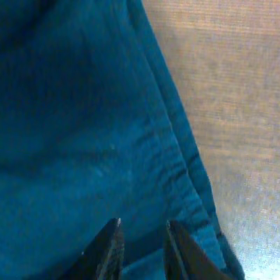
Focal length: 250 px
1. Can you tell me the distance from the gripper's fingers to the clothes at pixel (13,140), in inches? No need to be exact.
~7 in
